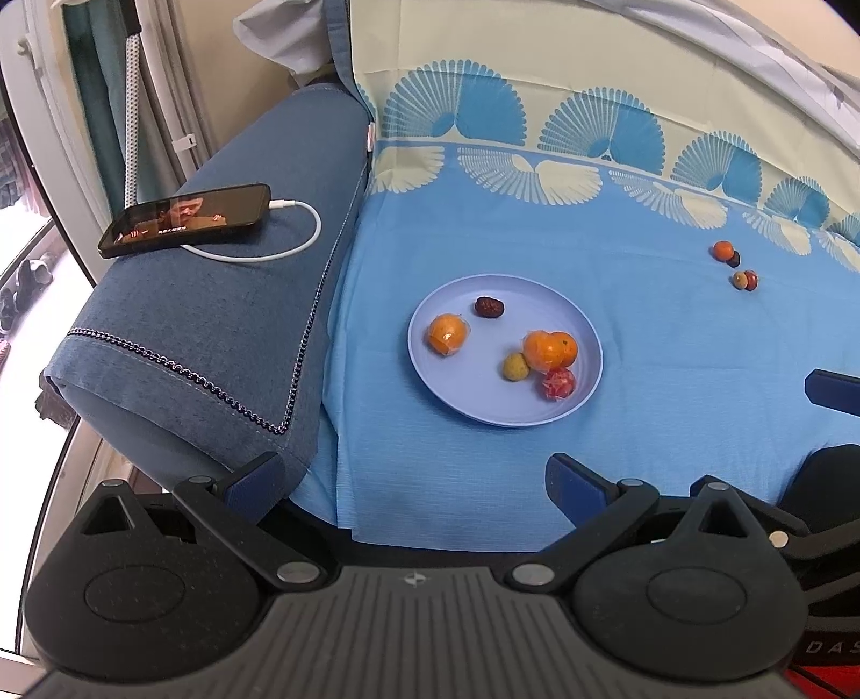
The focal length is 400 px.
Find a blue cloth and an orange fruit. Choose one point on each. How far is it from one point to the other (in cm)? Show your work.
Blue cloth: at (700, 389), depth ≈ 37.1 cm
Orange fruit: at (449, 331), depth ≈ 39.1 cm
Difference in the image plane ≈ 29.6 cm
Depth difference = 39.1 - 37.1 = 2.0 cm
Total distance = √(difference in the image plane² + depth difference²) = √(29.6² + 2.0²) = 29.7 cm
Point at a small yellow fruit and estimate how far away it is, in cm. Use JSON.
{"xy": [515, 367], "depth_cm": 37.6}
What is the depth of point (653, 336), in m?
0.423
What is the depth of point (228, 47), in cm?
66.9
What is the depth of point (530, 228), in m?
0.562
